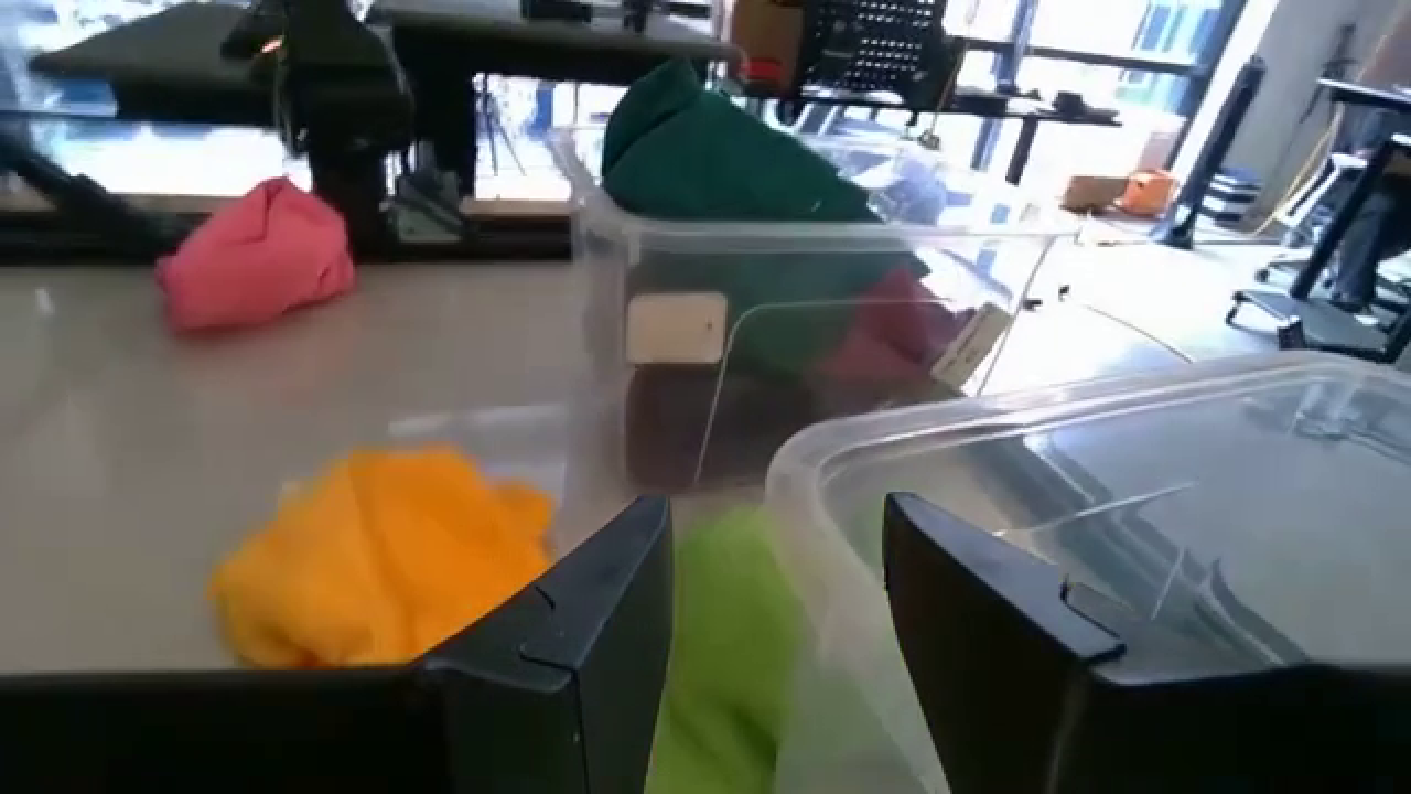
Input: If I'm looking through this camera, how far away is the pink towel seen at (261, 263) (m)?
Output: 0.468 m
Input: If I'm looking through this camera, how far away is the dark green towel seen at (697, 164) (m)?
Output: 0.353 m
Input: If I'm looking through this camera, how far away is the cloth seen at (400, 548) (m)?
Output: 0.260 m
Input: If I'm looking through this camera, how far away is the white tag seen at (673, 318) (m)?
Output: 0.329 m
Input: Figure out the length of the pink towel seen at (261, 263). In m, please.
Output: 0.120 m
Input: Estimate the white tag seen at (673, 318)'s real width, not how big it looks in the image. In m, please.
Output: 0.046 m
